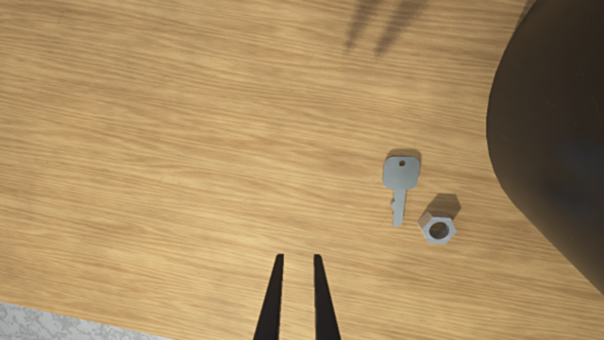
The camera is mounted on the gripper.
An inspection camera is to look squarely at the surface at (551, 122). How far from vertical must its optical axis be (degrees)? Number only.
81
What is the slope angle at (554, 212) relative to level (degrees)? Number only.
81
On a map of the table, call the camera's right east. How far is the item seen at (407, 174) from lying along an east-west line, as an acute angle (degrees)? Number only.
90
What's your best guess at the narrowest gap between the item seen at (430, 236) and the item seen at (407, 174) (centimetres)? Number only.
1.1
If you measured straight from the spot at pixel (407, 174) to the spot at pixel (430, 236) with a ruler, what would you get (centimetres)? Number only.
4.5
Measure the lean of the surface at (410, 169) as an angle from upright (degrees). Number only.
89
